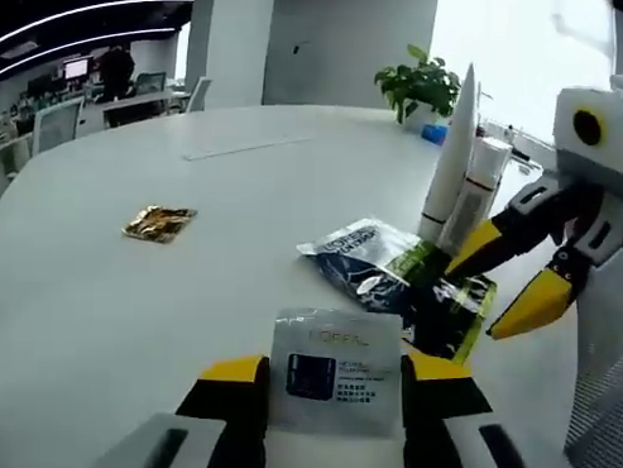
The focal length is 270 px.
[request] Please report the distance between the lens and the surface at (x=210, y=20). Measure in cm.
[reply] 193.7 centimetres
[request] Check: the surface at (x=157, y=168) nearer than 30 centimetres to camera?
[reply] no
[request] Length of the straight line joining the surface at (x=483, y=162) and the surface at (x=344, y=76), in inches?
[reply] 118.9 inches
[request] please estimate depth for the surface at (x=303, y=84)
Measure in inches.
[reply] 119.9 inches
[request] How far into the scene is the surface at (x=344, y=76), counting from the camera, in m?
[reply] 2.657 metres
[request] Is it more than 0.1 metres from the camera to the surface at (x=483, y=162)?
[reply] yes
